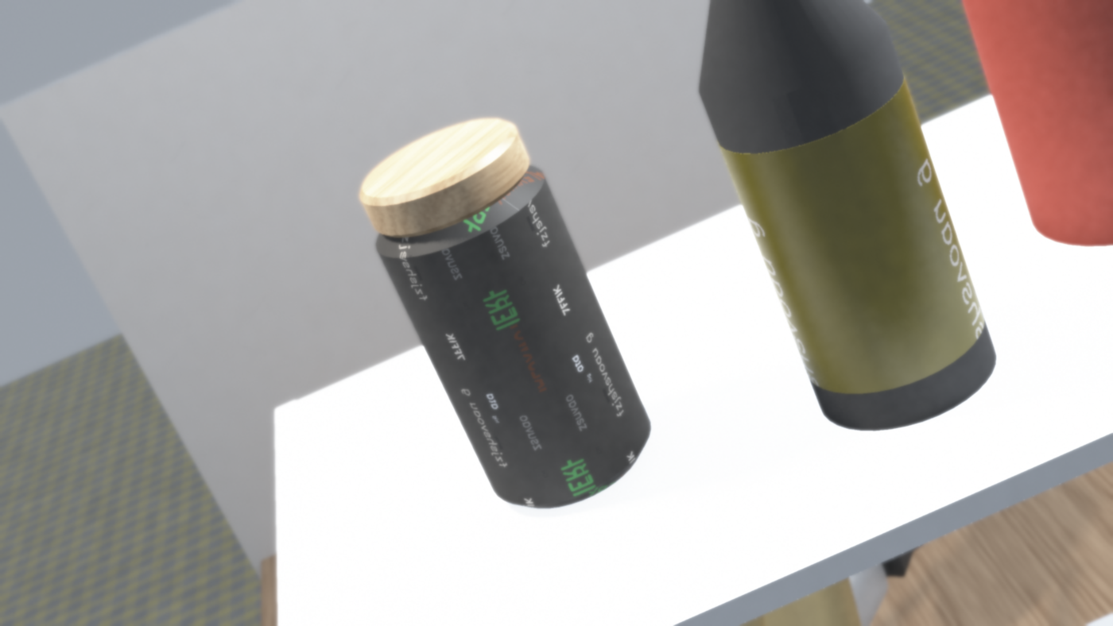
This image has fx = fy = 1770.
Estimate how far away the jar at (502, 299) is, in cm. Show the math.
Physical size ≈ 13.3 cm
Opposite edges: (424, 138), (596, 494)
Size in pixels = √((596 − 424)² + (494 − 138)²) = 395 px
Distance = focal length × physical size ÷ size in pixels = 1770 × 13.3 ÷ 395 = 59.6 cm
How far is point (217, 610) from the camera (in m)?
3.556
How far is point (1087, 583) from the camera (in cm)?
137.9
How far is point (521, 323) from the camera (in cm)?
57.3
